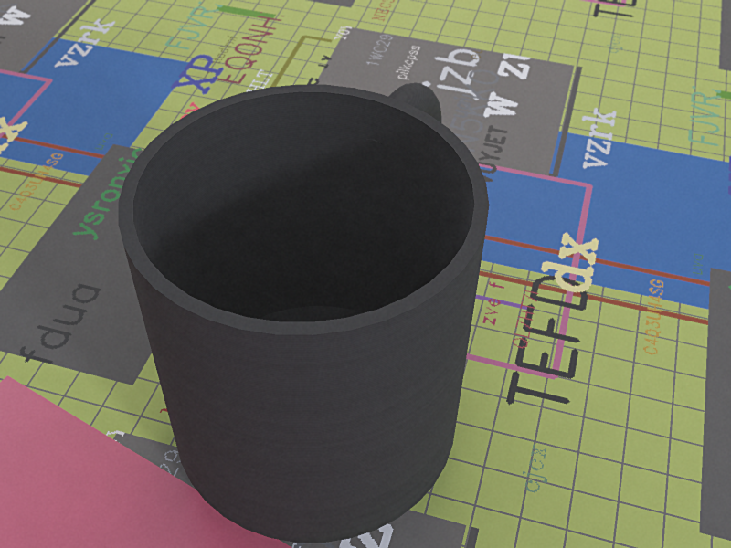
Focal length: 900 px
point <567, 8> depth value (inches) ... 15.3
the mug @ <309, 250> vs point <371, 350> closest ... point <371, 350>
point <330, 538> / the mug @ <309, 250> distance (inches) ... 3.0
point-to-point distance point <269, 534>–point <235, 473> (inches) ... 1.0
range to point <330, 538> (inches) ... 8.5
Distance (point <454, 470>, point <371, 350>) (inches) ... 3.1
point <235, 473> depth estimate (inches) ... 7.9
